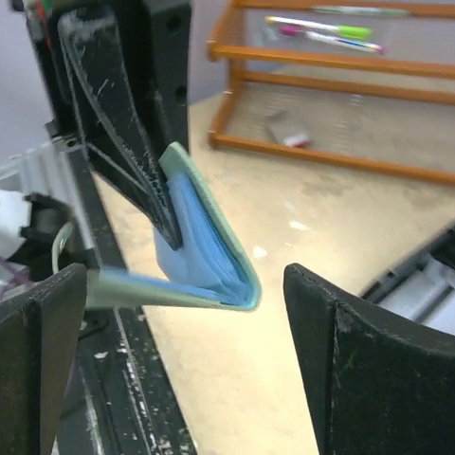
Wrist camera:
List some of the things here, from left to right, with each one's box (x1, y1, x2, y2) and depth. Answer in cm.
1. green marker: [265, 16, 372, 41], 48.5 cm
2. gray eraser: [265, 110, 311, 147], 61.3 cm
3. pink marker: [280, 26, 387, 55], 51.3 cm

